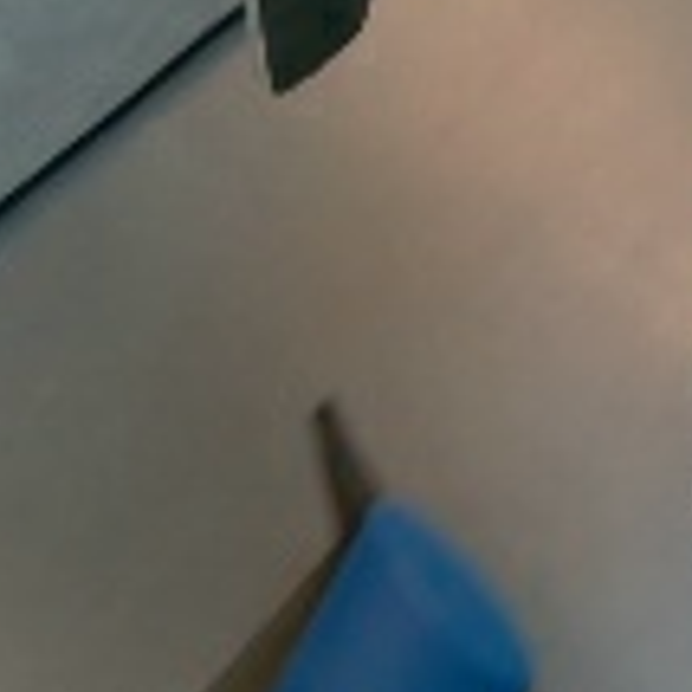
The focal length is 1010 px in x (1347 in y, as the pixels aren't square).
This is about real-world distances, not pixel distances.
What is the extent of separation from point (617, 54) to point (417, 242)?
0.351 ft

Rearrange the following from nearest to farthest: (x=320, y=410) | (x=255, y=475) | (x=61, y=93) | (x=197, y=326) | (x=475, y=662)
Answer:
(x=475, y=662) < (x=320, y=410) < (x=255, y=475) < (x=197, y=326) < (x=61, y=93)

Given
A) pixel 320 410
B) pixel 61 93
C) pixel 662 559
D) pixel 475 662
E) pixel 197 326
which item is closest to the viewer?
pixel 475 662

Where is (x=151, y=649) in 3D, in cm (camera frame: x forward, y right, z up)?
(33.3, -6.2, -7.4)

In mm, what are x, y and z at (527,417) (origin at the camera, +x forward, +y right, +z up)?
(352, 64, -19)

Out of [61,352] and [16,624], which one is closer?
[16,624]

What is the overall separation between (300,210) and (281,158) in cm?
2.1

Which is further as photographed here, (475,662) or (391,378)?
(391,378)

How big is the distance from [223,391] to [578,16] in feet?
0.623

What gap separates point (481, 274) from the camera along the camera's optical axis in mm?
376

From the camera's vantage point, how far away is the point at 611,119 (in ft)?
1.305

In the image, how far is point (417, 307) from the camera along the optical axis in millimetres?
373

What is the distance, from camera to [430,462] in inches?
13.73

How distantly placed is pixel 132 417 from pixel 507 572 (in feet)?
0.455

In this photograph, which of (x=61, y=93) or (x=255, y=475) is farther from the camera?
(x=61, y=93)

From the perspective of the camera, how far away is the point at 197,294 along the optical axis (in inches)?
15.11

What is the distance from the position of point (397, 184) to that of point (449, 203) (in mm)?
21

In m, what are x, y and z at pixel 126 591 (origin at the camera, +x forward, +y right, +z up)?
(0.342, -0.072, -0.061)

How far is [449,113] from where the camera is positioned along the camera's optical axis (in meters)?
0.407

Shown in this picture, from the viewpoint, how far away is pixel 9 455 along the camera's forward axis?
14.39 inches

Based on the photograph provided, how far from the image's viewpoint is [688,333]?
0.358 meters

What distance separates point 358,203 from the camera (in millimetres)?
393
